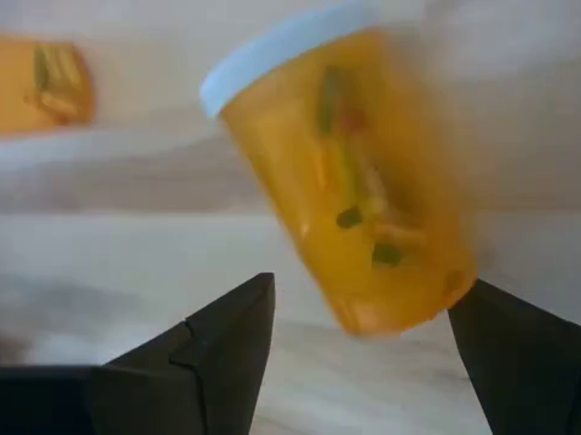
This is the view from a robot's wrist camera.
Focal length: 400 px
Taken left-right from the claw, the white cap is located 1 centimeter left.
Along where the gripper points, the separation between its tips and the white cap is 3 centimeters.
For pointing at the white cap, the required shift in the wrist image is up.
